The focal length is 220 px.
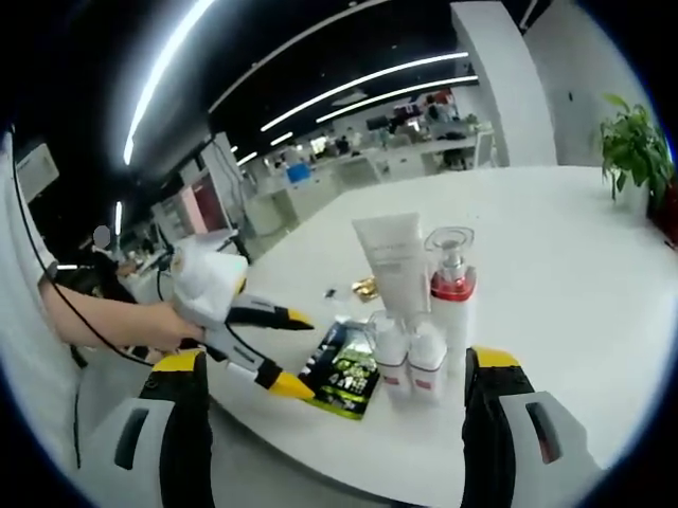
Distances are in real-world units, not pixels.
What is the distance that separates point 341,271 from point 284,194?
10.330 feet

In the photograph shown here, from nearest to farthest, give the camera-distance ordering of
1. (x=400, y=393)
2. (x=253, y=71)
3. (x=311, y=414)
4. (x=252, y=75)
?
(x=400, y=393)
(x=311, y=414)
(x=253, y=71)
(x=252, y=75)

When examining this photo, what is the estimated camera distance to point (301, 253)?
0.693 meters

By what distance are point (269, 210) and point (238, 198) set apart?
82.4 centimetres

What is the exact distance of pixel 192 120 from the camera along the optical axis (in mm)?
469

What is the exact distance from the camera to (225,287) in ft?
0.612

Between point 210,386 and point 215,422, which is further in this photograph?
point 210,386

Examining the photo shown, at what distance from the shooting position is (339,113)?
160.63 inches

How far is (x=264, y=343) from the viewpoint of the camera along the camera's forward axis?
0.376 m

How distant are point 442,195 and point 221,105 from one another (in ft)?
14.015

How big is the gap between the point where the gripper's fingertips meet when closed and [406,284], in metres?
0.090

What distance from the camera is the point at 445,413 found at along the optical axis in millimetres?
170

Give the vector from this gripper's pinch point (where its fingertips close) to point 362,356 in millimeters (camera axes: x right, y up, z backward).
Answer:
(27, -82, -154)

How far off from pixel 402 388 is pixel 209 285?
0.210m

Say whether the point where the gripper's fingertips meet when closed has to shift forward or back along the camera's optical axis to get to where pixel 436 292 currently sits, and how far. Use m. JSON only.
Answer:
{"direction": "forward", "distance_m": 0.043}

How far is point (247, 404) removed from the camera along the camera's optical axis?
0.258 m

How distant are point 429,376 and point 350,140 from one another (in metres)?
4.903

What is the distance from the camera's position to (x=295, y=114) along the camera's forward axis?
13.654 ft

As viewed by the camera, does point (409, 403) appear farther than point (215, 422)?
No

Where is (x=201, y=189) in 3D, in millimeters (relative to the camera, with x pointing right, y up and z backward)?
(-484, 238, -691)

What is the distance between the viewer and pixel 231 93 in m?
2.851

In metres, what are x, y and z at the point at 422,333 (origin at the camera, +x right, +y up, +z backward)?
(0.065, -0.059, -0.151)

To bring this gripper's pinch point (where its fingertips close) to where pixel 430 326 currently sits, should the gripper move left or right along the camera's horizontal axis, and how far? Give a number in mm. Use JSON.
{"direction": "right", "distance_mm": 61}

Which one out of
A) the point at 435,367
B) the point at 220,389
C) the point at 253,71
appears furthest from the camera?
the point at 253,71

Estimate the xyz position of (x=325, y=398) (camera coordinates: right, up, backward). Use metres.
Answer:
(-0.011, -0.180, -0.240)

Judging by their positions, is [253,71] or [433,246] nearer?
[433,246]

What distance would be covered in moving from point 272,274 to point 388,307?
18.59 inches
